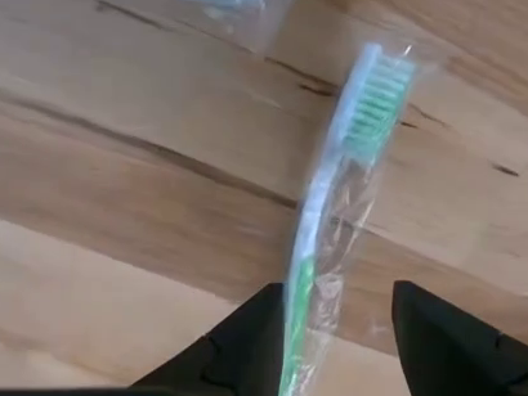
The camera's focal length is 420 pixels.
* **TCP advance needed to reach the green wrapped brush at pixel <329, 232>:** 3.6 cm
